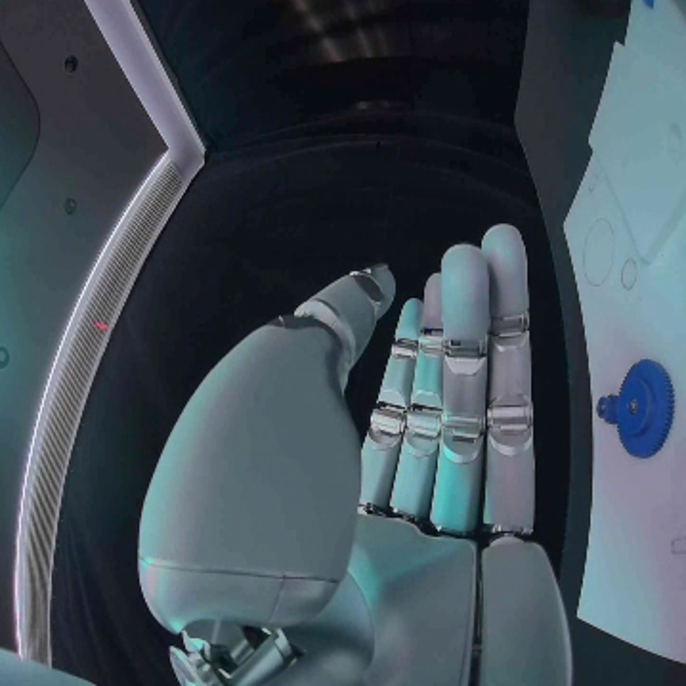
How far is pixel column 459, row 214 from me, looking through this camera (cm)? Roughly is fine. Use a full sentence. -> The distance from the camera to pixel column 459, row 214 comes out to 45 cm.
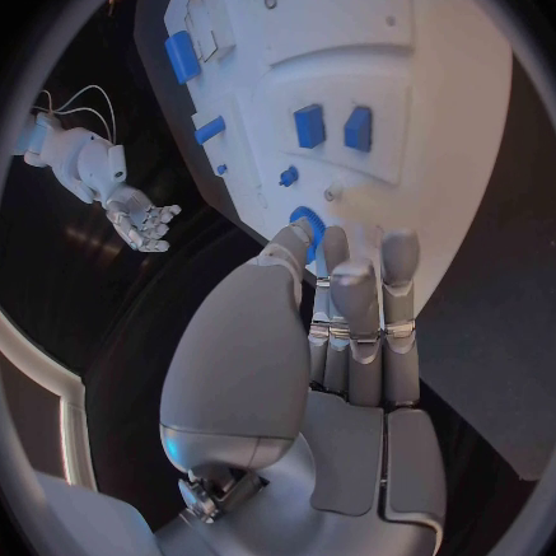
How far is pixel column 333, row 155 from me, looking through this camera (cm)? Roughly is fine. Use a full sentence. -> The distance from the camera to pixel column 333, row 155 comes out to 11 cm.
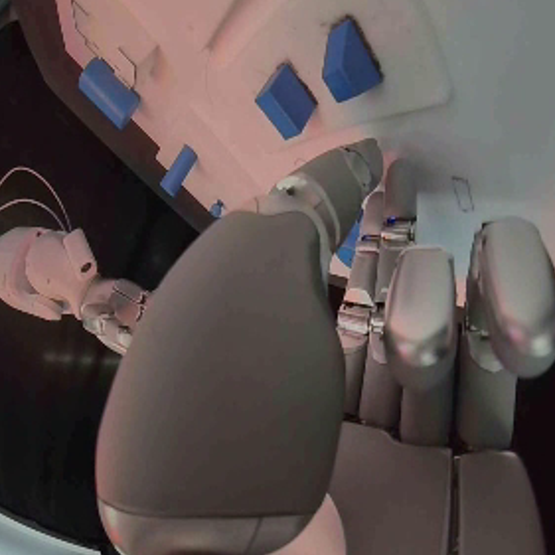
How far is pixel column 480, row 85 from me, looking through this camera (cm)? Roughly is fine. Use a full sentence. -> The distance from the camera to pixel column 480, row 85 comes out to 6 cm.
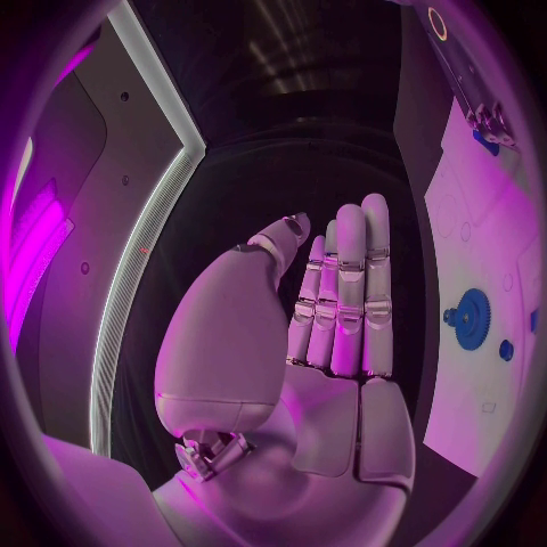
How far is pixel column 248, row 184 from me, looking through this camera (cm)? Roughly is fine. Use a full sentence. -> The distance from the camera to pixel column 248, row 184 comes out to 64 cm.
